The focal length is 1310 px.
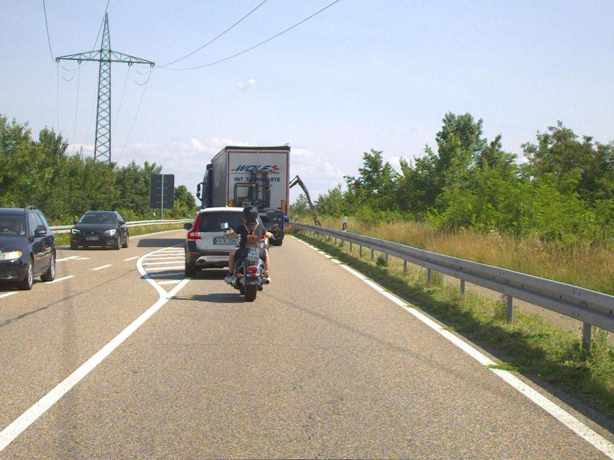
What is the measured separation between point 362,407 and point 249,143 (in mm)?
42756

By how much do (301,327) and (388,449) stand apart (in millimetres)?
8285

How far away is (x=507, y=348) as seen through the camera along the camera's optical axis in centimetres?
1405

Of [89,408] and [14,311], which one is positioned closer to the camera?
[89,408]

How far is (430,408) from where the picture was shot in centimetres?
978

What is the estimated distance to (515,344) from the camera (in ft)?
46.1

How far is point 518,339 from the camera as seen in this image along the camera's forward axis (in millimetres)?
14219

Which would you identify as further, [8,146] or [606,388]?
[8,146]

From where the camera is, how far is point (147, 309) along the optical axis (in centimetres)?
1899

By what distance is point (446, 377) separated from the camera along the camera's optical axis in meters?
11.8

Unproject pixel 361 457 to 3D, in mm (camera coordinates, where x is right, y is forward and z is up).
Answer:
(331, 7959, -1366)

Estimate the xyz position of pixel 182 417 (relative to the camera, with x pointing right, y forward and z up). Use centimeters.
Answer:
(-89, 935, -133)

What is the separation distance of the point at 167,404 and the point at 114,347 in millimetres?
3930

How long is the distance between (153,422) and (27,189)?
2407 inches

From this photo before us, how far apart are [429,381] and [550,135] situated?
59.2 meters

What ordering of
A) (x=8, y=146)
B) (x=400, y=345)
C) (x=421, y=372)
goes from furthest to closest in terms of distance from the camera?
(x=8, y=146) → (x=400, y=345) → (x=421, y=372)

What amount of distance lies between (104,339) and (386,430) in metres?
6.40

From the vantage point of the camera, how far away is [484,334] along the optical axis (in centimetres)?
1564

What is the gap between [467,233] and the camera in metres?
43.0

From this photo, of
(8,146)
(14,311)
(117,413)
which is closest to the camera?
(117,413)

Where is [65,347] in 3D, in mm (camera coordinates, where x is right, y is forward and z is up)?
(-2570, 13954, -1242)

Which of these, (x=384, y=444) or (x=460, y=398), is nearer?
(x=384, y=444)

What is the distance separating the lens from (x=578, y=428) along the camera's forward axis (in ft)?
29.6
